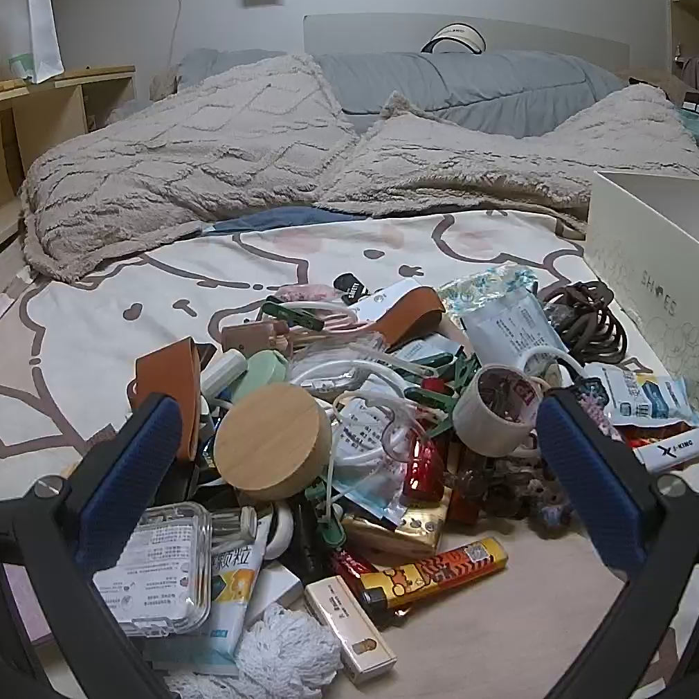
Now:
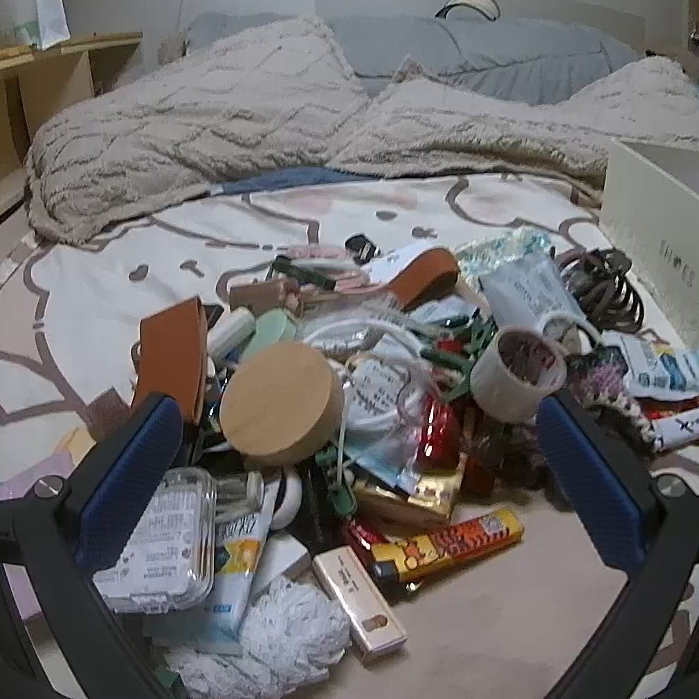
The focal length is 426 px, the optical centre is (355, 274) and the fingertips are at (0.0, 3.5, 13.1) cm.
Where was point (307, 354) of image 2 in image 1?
[297, 393]
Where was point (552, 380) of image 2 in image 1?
[531, 416]
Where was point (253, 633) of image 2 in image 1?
[248, 656]
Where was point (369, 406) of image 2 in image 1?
[356, 443]
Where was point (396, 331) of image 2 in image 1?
[382, 371]
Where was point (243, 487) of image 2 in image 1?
[237, 521]
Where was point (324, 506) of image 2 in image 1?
[314, 538]
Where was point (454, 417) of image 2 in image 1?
[438, 453]
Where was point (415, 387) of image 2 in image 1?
[400, 425]
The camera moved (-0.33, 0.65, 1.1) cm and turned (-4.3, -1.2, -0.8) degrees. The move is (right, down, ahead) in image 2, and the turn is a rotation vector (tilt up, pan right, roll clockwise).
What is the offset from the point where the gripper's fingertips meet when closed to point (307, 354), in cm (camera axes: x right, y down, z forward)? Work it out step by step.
In image 1: (297, 393)
Lens distortion: small
Corrected for the turn = (297, 393) rotated by (4.3, 1.2, 0.8) degrees = (306, 358)
Disparity in y = 358 - 354 = 4 px, too small to triangulate
Depth ≈ 21.4 cm
Right of the camera = (x - centre x) · depth / focal length = (307 - 355) · 21.4 / 426 = -2.4 cm
Down from the camera = (y - centre y) · depth / focal length = (354 - 274) · 21.4 / 426 = 4.0 cm
Offset = (right, down, depth) - fingertips = (-2.4, 4.0, 21.4) - (0.0, 3.5, 13.1) = (-2.4, 0.5, 8.3) cm
Between the fingers? no
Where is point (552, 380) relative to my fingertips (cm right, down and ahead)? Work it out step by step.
In image 1: (531, 416)
Lens distortion: too large to triangulate
Depth ≈ 19.3 cm
Right of the camera ≈ 9.9 cm
Down from the camera ≈ 5.4 cm
Offset = (right, down, depth) - fingertips = (9.9, 5.4, 19.3) - (0.0, 3.5, 13.1) = (9.9, 1.9, 6.2) cm
Between the fingers? no
